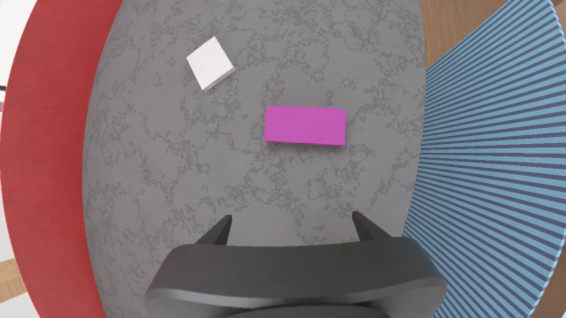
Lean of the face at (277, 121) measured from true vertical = 90°
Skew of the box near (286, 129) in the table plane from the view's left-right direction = 4°
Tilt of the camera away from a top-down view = 9°
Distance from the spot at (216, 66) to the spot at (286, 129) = 15.8 cm
